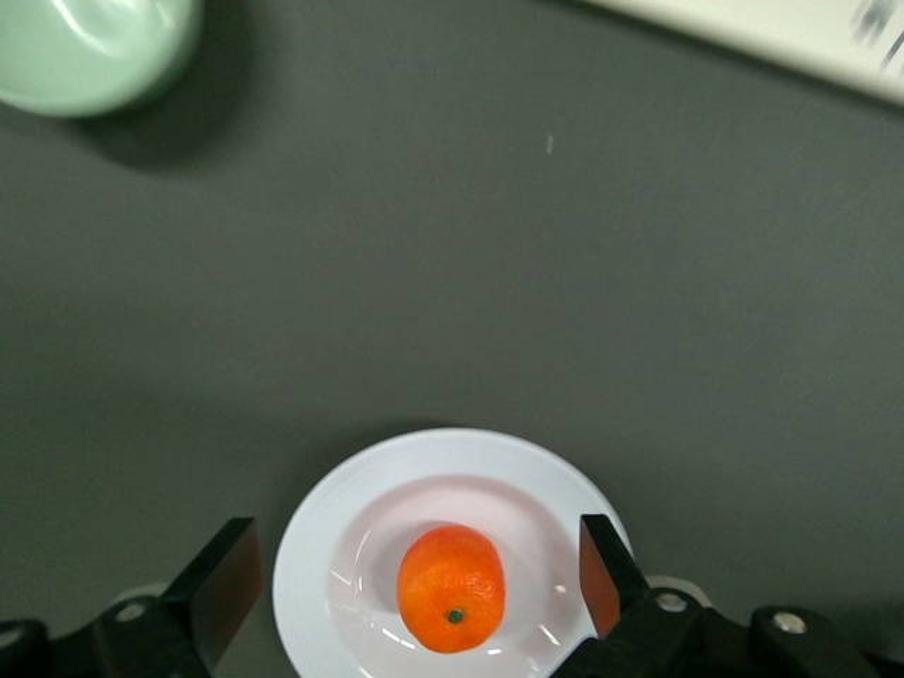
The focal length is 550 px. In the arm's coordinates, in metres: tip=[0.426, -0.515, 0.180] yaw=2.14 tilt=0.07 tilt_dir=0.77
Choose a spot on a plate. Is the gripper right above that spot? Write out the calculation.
Plate: at (319, 544)
Spot straight below the gripper: (435, 397)
Gap right in the picture ≈ -0.072 m
Gap up in the picture ≈ -0.083 m
Picture right, in the arm's axes = (cos(yaw), sin(yaw)) = (cos(2.14), sin(2.14)) = (-0.539, 0.842)
Picture up, in the arm's axes = (-sin(yaw), cos(yaw)) = (-0.842, -0.539)
Move = gap right * picture right + gap up * picture up = -0.072 * (-0.539, 0.842) + (-0.083) * (-0.842, -0.539) = (0.109, -0.016) m
Goal = tip + move = (0.426, -0.515) + (0.109, -0.016) = (0.535, -0.531) m
Length of the move = sqrt(0.109^2 + (-0.016)^2) = 0.110 m
Lined up (within 0.02 m)? 0.110 >= 0.02, so no
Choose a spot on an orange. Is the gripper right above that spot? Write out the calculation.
Orange: at (452, 589)
Spot straight below the gripper: (435, 397)
Gap right in the picture ≈ 0.008 m
Gap up in the picture ≈ -0.098 m
Picture right, in the arm's axes = (cos(yaw), sin(yaw)) = (cos(2.14), sin(2.14)) = (-0.539, 0.842)
Picture up, in the arm's axes = (-sin(yaw), cos(yaw)) = (-0.842, -0.539)
Move = gap right * picture right + gap up * picture up = 0.008 * (-0.539, 0.842) + (-0.098) * (-0.842, -0.539) = (0.078, 0.060) m
Goal = tip + move = (0.426, -0.515) + (0.078, 0.060) = (0.504, -0.455) m
Length of the move = sqrt(0.078^2 + 0.060^2) = 0.098 m
Lined up (within 0.02 m)? 0.098 >= 0.02, so no
